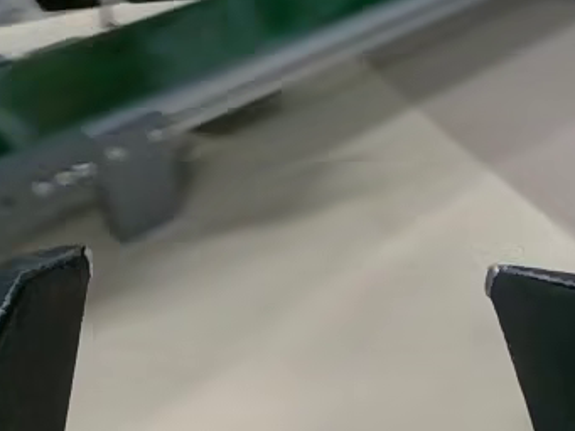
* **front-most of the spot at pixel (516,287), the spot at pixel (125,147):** the spot at pixel (516,287)
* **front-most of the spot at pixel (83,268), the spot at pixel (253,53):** the spot at pixel (83,268)
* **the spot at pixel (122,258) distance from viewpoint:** 33.9 cm
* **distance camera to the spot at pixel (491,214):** 37.2 cm
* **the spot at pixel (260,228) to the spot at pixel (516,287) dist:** 26.5 cm
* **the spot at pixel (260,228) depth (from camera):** 36.0 cm
